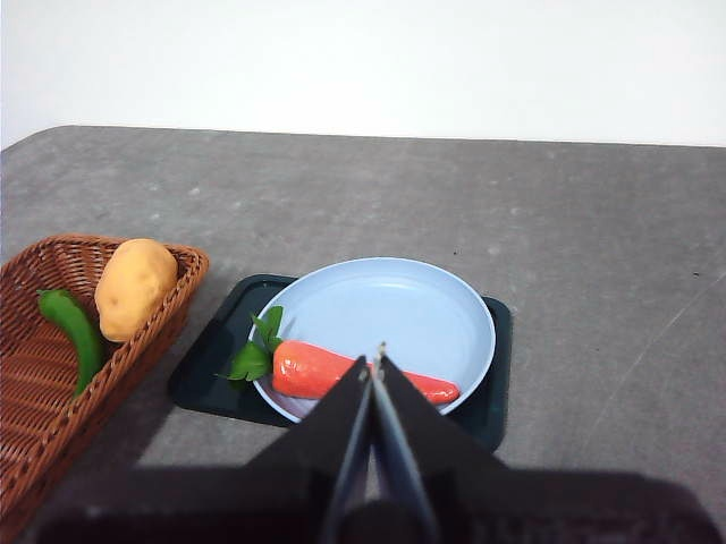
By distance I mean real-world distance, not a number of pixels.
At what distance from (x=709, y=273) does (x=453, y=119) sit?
1.313 feet

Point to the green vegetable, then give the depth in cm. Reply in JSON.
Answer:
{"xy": [72, 324], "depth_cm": 43.3}

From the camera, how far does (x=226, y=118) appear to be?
844 millimetres

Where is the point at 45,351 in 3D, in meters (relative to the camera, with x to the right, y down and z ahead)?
(-0.285, 0.071, 0.449)

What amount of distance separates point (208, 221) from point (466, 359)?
1.236ft

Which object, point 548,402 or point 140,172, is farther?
point 140,172

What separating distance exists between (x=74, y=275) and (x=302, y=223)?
240 mm

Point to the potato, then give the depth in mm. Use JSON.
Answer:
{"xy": [134, 285], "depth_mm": 417}

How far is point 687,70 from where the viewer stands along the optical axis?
0.636m

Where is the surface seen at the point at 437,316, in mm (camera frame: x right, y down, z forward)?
(57, 40, 444)

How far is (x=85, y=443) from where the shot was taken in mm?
368

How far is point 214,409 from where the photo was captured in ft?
1.295

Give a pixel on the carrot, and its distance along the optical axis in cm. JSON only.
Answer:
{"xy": [312, 370], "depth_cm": 37.1}

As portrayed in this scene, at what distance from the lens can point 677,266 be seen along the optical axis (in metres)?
0.493

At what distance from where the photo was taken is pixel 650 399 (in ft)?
1.242

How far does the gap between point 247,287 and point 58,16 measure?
634mm

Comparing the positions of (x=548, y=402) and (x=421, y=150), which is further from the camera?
(x=421, y=150)

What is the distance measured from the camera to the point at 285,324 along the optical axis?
0.444m

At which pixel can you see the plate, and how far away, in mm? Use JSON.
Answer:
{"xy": [396, 307], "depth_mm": 461}

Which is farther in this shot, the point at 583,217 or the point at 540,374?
the point at 583,217

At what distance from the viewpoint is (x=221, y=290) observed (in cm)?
51.7
